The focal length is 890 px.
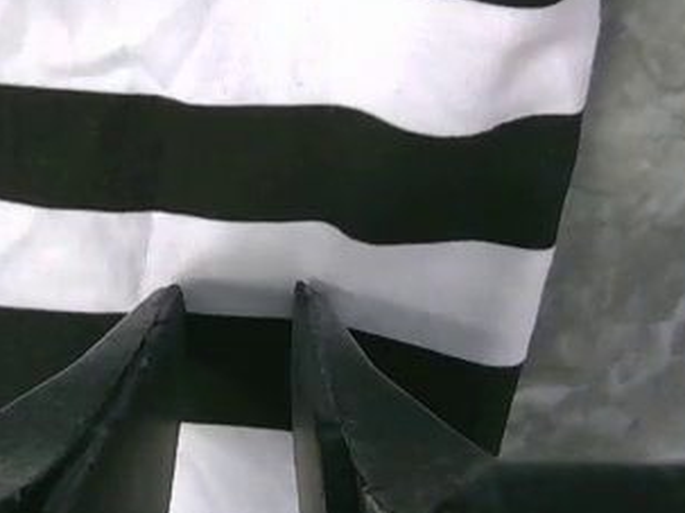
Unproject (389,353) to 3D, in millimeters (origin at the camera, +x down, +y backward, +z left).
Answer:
(15, -142, -7)

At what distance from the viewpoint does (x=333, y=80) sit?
0.422 ft

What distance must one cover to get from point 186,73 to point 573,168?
59mm

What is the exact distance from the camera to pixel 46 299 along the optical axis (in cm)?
15.3

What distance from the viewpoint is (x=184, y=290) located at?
147 mm

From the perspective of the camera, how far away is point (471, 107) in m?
0.12

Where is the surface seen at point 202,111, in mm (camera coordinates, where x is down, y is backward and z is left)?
(-22, -135, 22)

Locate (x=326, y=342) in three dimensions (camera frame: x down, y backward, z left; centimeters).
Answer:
(1.1, -11.7, 0.2)

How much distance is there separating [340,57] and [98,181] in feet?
0.15

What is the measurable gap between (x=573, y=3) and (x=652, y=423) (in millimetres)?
68

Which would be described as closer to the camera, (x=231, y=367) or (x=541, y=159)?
(x=541, y=159)

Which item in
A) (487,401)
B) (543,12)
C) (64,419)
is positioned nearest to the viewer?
(64,419)

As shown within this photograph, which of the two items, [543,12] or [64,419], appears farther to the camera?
[543,12]

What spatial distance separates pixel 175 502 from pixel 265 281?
49 mm

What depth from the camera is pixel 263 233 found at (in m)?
0.14

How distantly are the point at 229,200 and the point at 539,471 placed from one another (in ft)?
0.36

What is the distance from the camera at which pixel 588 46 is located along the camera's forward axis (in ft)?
0.40

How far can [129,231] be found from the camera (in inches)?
5.74

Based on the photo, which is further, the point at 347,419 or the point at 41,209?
the point at 41,209

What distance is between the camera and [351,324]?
0.14 metres

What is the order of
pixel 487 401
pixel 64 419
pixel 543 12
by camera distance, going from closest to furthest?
pixel 64 419
pixel 543 12
pixel 487 401

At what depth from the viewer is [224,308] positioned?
147 mm
